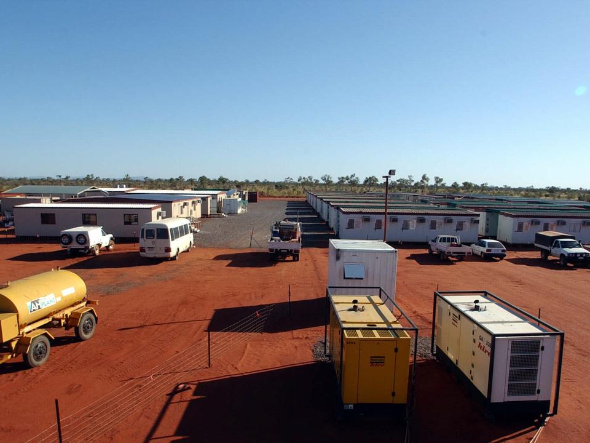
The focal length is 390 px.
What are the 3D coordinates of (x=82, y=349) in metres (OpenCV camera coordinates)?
(-6.96, 4.18, 13.07)

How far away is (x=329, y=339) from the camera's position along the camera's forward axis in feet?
39.5

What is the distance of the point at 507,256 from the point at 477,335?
81.6 feet

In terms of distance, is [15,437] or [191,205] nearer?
[15,437]

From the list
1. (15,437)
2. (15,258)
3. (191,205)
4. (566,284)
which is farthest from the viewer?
(191,205)

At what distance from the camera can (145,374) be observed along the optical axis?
11.3 m

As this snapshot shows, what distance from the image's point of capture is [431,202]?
52.5 metres

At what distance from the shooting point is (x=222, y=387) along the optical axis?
34.7 ft

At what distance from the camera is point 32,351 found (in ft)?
37.8

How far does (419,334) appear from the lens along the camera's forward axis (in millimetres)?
14417

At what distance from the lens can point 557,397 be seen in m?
8.89

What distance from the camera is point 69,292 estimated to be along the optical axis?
13.3 m

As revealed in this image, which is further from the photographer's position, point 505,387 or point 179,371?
point 179,371

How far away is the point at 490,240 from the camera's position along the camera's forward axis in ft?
96.6

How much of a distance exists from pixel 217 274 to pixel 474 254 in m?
20.5

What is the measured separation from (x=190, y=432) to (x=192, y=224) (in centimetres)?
3476

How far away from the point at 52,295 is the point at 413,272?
19187 mm

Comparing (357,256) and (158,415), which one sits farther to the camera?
(357,256)

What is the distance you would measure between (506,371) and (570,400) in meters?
2.96

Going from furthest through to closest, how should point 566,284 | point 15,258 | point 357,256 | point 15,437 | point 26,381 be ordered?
point 15,258 > point 566,284 > point 357,256 > point 26,381 > point 15,437

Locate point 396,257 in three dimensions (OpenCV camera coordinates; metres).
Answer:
(4.07, 1.45, 15.69)

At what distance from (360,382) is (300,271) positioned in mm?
15134

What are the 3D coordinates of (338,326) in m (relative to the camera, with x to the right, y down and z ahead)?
(1.14, 2.74, 10.24)
